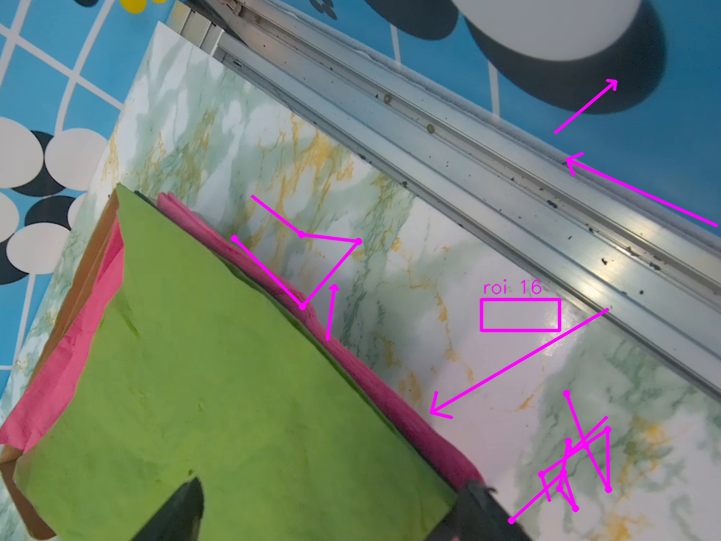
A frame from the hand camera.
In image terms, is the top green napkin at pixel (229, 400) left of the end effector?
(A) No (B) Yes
B

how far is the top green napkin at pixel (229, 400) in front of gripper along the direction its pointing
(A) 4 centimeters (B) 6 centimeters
B

